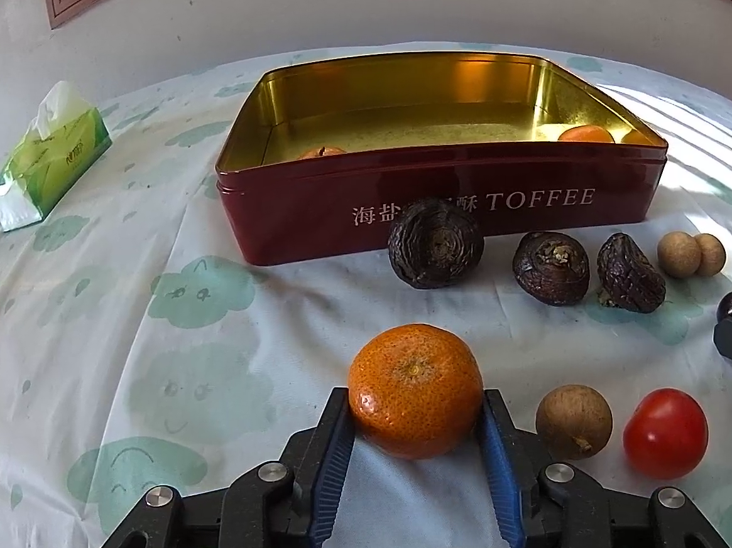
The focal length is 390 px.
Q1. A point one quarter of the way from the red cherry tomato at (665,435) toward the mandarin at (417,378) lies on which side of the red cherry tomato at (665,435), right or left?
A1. left

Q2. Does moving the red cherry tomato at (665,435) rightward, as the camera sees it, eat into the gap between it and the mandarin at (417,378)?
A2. no

